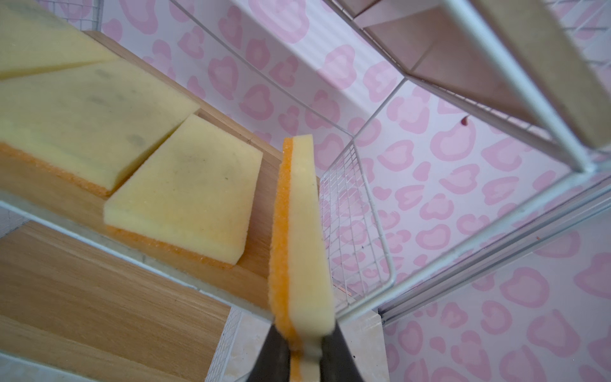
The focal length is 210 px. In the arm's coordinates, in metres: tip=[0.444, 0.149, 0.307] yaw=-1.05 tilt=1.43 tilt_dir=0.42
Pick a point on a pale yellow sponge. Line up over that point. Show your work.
Pale yellow sponge: at (183, 202)
Spot straight below the gripper: (275, 335)
Error right in the picture ≈ -0.067 m
Error up in the picture ≈ 0.051 m
Picture right, in the arm's axes = (cos(yaw), sin(yaw)) = (cos(-1.05), sin(-1.05)) = (0.498, -0.867)
Picture up, in the arm's axes = (-sin(yaw), cos(yaw)) = (0.867, 0.498)
Move = error right × picture right + error up × picture up = -0.067 × (0.498, -0.867) + 0.051 × (0.867, 0.498) = (0.011, 0.083) m
New position = tip + move = (0.444, 0.149) + (0.011, 0.083) = (0.455, 0.232) m
Length of the move = √(0.011² + 0.083²) = 0.084 m
Lined up to begin with (within 0.02 m)? 0.084 ≥ 0.02, so no
